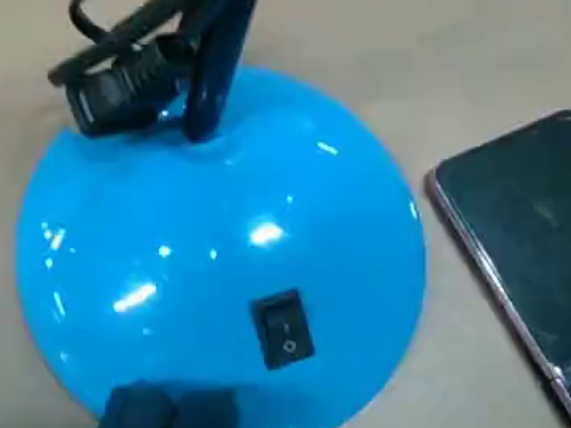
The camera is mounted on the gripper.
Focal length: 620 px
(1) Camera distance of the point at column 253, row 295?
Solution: approx. 20.4 cm
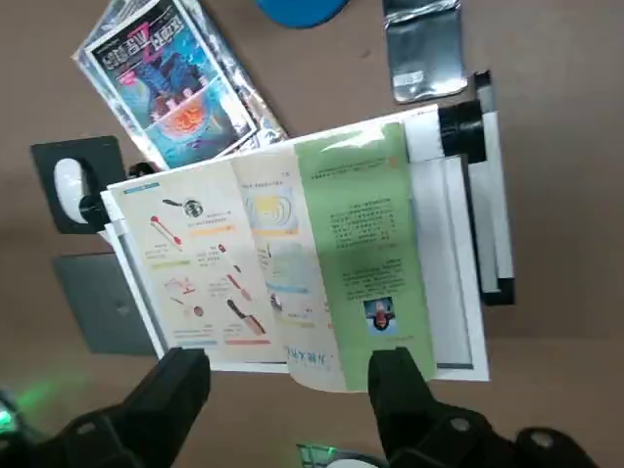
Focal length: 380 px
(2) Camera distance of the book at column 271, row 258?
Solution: approx. 36.5 cm
